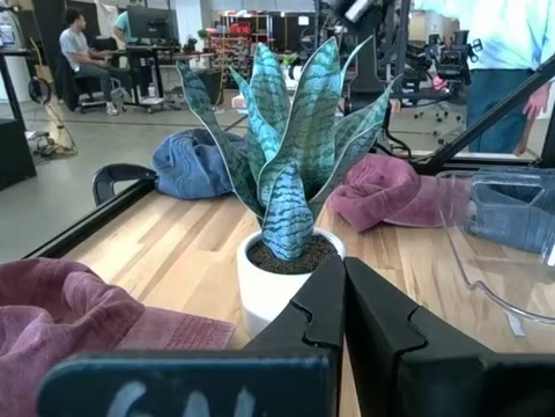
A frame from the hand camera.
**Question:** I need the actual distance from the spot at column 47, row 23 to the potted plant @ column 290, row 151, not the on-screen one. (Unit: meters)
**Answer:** 5.39

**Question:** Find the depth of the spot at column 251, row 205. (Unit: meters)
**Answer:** 0.30

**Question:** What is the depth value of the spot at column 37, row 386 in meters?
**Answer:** 0.25

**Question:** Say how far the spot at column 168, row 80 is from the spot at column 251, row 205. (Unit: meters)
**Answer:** 6.17

